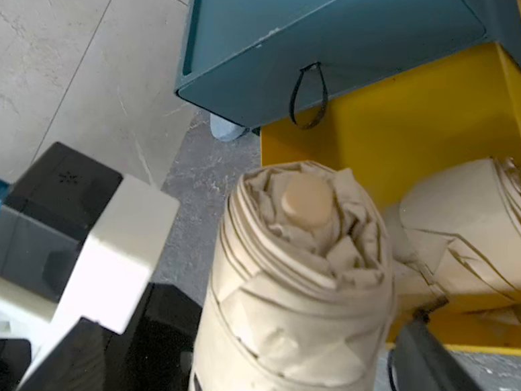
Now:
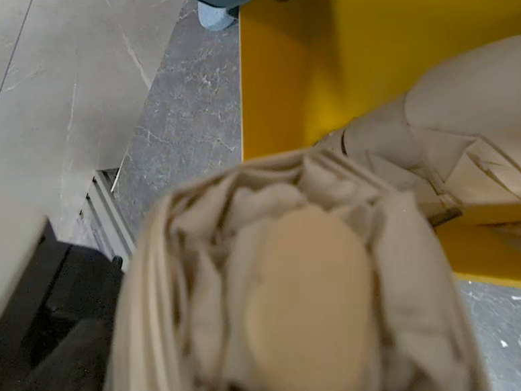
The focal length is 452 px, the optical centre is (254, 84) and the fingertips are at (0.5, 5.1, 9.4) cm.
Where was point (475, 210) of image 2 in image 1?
[459, 298]
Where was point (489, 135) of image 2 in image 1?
[463, 235]
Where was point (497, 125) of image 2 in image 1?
[468, 228]
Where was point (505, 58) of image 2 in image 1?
[470, 176]
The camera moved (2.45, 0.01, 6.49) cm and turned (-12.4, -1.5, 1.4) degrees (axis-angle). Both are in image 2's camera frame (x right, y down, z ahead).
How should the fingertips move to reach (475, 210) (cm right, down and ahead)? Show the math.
In image 1: (459, 298)
Lens distortion: small, but non-square pixels can throw off triangulation
Estimated depth: about 19.3 cm
Right of the camera: about 9.5 cm
Down from the camera: about 5.0 cm
From the fingertips = (right, down, depth) - fingertips = (9.5, 5.0, 19.3) - (0.5, 5.1, 9.4) = (9.0, -0.1, 9.9) cm
Between the fingers? no
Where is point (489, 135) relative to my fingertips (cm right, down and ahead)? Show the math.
In image 1: (463, 235)
Lens distortion: small, but non-square pixels can throw off triangulation
Estimated depth: about 17.6 cm
Right of the camera = (x - centre x) * depth / focal length = (489 - 254) * 17.6 / 452 = 9.2 cm
Down from the camera = (y - centre y) * depth / focal length = (135 - 84) * 17.6 / 452 = 2.0 cm
From the fingertips = (right, down, depth) - fingertips = (9.2, 2.0, 17.6) - (0.5, 5.1, 9.4) = (8.7, -3.1, 8.2) cm
Between the fingers? no
